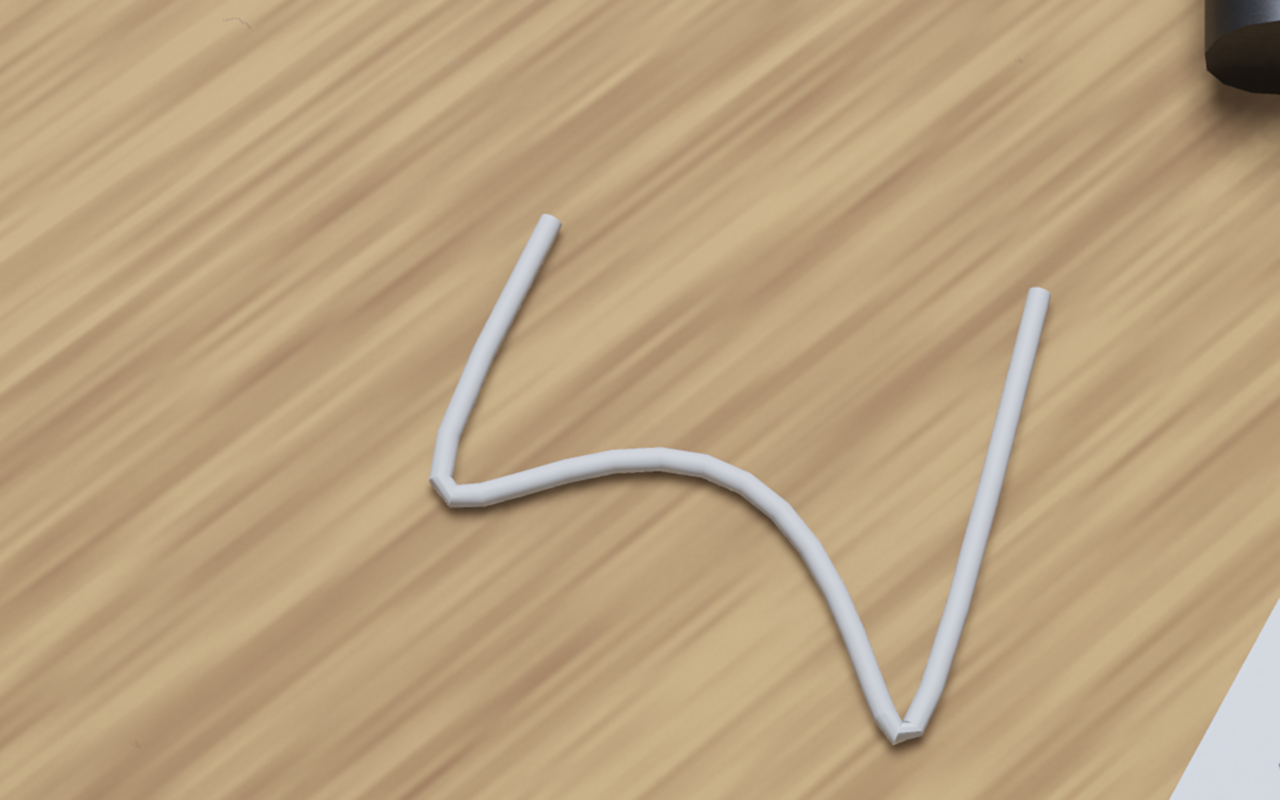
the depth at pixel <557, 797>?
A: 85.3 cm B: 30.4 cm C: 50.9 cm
C: 50.9 cm
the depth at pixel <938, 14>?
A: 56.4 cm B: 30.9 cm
A: 56.4 cm
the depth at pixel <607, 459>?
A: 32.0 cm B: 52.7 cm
B: 52.7 cm
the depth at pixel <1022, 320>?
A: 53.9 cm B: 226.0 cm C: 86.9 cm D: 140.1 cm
A: 53.9 cm
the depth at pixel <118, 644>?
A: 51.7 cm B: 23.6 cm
A: 51.7 cm
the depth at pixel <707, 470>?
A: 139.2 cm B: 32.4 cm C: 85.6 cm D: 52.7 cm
D: 52.7 cm
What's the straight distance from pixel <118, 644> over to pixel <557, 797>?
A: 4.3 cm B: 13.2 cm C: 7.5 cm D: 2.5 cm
C: 7.5 cm
